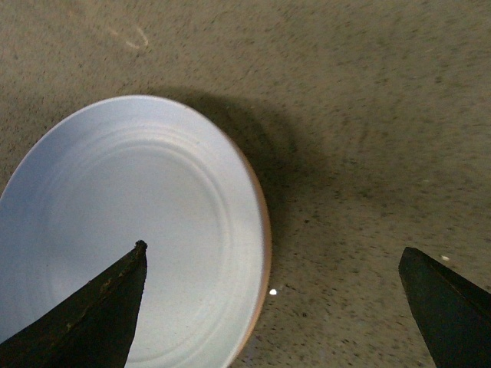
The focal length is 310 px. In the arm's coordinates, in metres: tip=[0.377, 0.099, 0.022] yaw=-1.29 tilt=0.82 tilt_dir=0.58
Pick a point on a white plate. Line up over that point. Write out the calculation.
White plate: pixel (133, 168)
Spot straight below the gripper: (306, 261)
Gap right in the image ≈ -0.133 m
Gap up in the image ≈ 0.072 m
Image right, in the arm's axes = (cos(yaw), sin(yaw)) = (cos(-1.29), sin(-1.29)) = (0.277, -0.961)
Image up, in the arm's axes = (-sin(yaw), cos(yaw)) = (0.961, 0.277)
Move = gap right × image right + gap up × image up = -0.133 × (0.277, -0.961) + 0.072 × (0.961, 0.277) = (0.032, 0.148) m
New position = tip + move = (0.377, 0.099) + (0.032, 0.148) = (0.409, 0.247) m
Distance to move = √(0.032² + 0.148²) = 0.151 m
Lined up to begin with (within 0.02 m)? 0.151 ≥ 0.02, so no
